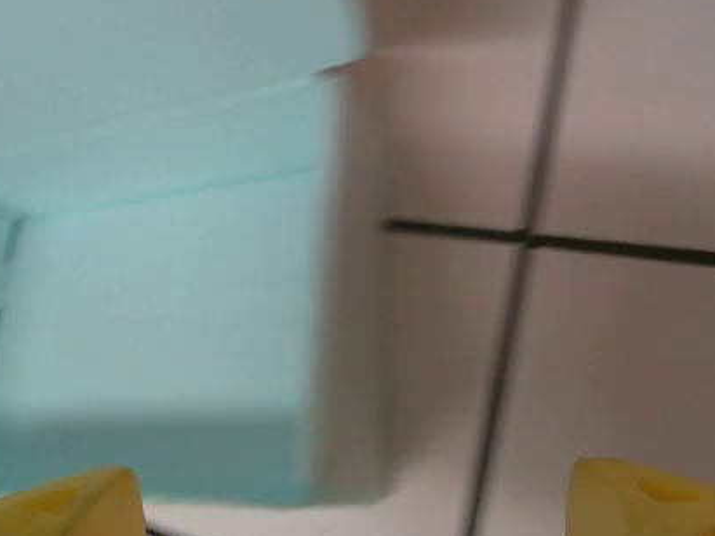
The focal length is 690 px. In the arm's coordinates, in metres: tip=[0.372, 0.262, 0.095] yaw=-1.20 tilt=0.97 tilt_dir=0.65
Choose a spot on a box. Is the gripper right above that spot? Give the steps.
Box: at (131, 328)
Spot straight below the gripper: (482, 533)
Offset right in the image ≈ -0.106 m
Offset up in the image ≈ 0.066 m
Image right, in the arm's axes = (cos(yaw), sin(yaw)) = (cos(-1.20), sin(-1.20)) = (0.362, -0.932)
Image up, in the arm's axes = (-sin(yaw), cos(yaw)) = (0.932, 0.362)
Move = offset right × image right + offset up × image up = -0.106 × (0.362, -0.932) + 0.066 × (0.932, 0.362) = (0.023, 0.123) m
New position = tip + move = (0.372, 0.262) + (0.023, 0.123) = (0.395, 0.385) m
Length of the move = √(0.023² + 0.123²) = 0.125 m
Lined up (within 0.02 m)? 0.125 ≥ 0.02, so no
